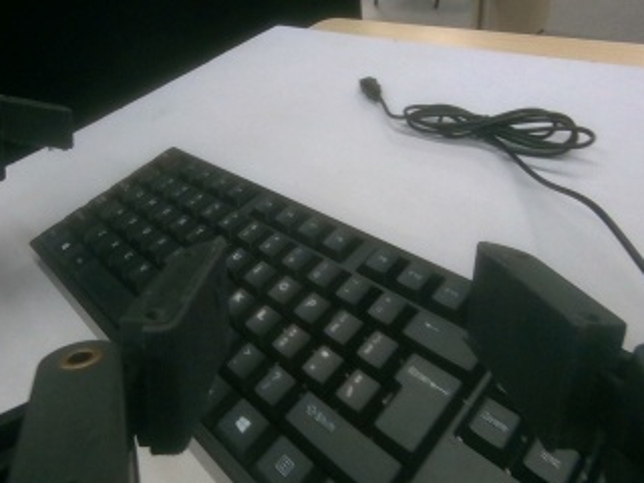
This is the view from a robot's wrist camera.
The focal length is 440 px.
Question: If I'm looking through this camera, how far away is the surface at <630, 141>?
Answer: Depth: 0.283 meters.

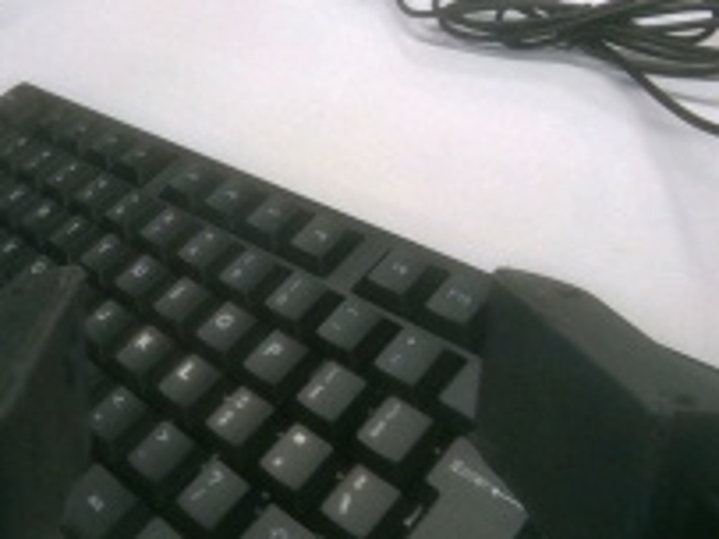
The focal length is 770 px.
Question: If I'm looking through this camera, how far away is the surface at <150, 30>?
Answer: Depth: 0.391 meters.

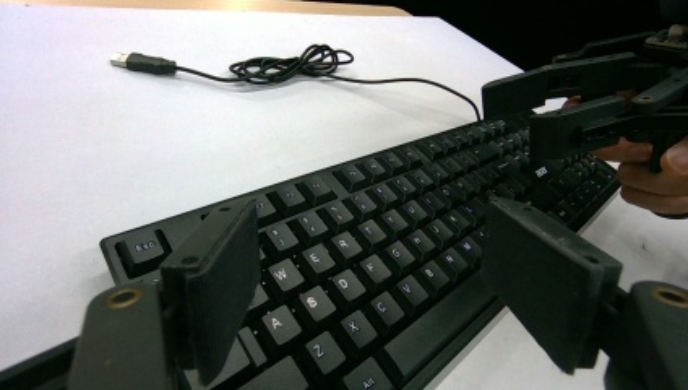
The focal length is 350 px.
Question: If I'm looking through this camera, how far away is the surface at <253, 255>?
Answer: Depth: 0.099 meters.

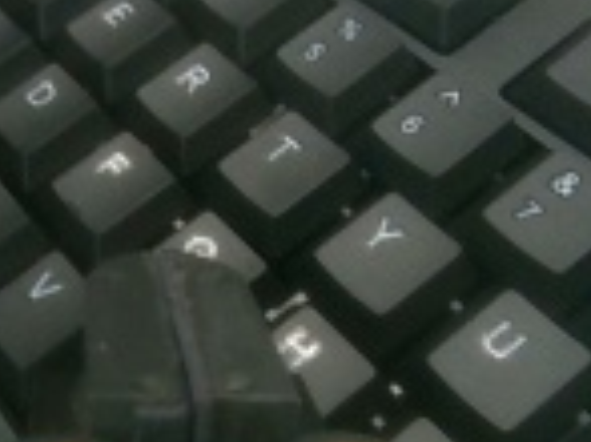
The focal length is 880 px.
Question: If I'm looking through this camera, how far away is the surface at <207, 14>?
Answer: Depth: 0.139 meters.

